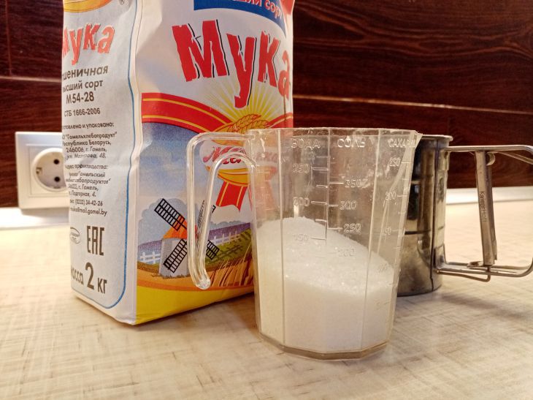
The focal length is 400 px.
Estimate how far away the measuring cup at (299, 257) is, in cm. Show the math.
Edge pixels: (187, 243), (402, 243)
Real span ≈ 10.0 cm
Span in the image = 402 - 187 = 215 px
Depth = focal length × real span / span in the image = 400 × 10.0 / 215 = 18.6 cm
